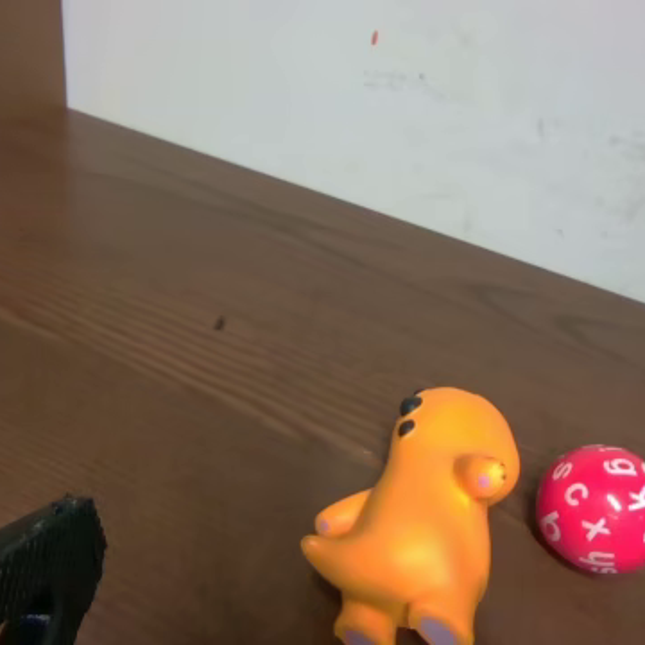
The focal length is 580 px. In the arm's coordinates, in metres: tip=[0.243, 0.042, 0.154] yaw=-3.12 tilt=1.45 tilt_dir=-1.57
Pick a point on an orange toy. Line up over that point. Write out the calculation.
Orange toy: pixel (402, 545)
Where the gripper would land: below the picture
Offset right in the picture ≈ 0.039 m
Offset up in the picture ≈ 0.078 m
Picture right, in the arm's axes = (cos(yaw), sin(yaw)) = (cos(-3.12), sin(-3.12)) = (-1.000, -0.022)
Picture up, in the arm's axes = (-sin(yaw), cos(yaw)) = (0.022, -1.000)
Move = offset right * picture right + offset up * picture up = 0.039 * (-1.000, -0.022) + 0.078 * (0.022, -1.000) = (-0.037, -0.079) m
Goal = tip + move = (0.243, 0.042) + (-0.037, -0.079) = (0.206, -0.037) m
Distance to move = sqrt((-0.037)^2 + (-0.079)^2) = 0.087 m
Lined up to begin with (within 0.02 m)? 0.087 >= 0.02, so no
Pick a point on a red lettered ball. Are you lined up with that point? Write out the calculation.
Red lettered ball: pixel (604, 495)
Where the gripper would land: below the picture
Offset right in the picture ≈ 0.145 m
Offset up in the picture ≈ 0.130 m
Picture right, in the arm's axes = (cos(yaw), sin(yaw)) = (cos(-3.12), sin(-3.12)) = (-1.000, -0.022)
Picture up, in the arm's axes = (-sin(yaw), cos(yaw)) = (0.022, -1.000)
Move = offset right * picture right + offset up * picture up = 0.145 * (-1.000, -0.022) + 0.130 * (0.022, -1.000) = (-0.142, -0.133) m
Goal = tip + move = (0.243, 0.042) + (-0.142, -0.133) = (0.101, -0.091) m
Distance to move = sqrt((-0.142)^2 + (-0.133)^2) = 0.195 m
Lined up (within 0.02 m)? 0.195 >= 0.02, so no
